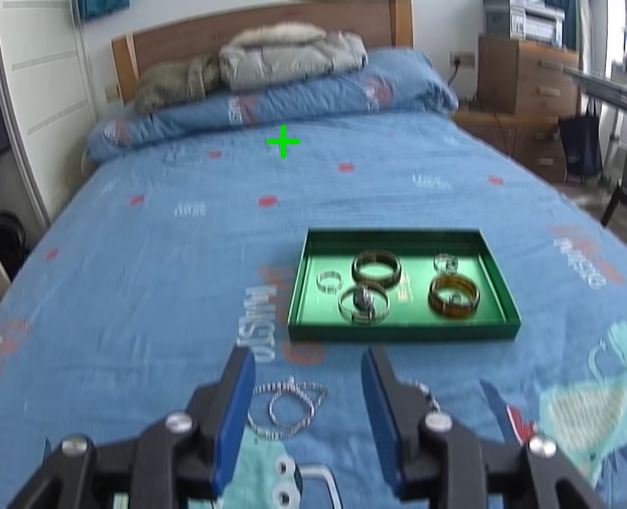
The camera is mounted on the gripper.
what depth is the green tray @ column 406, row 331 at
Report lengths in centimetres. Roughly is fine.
The green tray @ column 406, row 331 sits about 42 cm away.

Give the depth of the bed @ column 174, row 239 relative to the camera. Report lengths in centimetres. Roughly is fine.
It's about 68 cm away.

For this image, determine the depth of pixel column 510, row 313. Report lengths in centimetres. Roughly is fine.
Somewhere near 43 cm.

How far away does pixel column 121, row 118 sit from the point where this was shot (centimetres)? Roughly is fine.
Around 125 cm.

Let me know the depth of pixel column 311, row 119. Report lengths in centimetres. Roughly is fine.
Roughly 134 cm from the viewpoint.

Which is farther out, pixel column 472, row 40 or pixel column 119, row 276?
Pixel column 472, row 40, by depth.

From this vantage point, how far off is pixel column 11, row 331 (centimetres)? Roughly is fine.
It's about 50 cm away.

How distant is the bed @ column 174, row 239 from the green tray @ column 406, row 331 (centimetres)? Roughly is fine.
Looks like 48 cm.

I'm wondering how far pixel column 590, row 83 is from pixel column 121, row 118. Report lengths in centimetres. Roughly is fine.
About 208 cm apart.

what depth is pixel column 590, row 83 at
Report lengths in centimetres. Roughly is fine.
The depth is 113 cm.

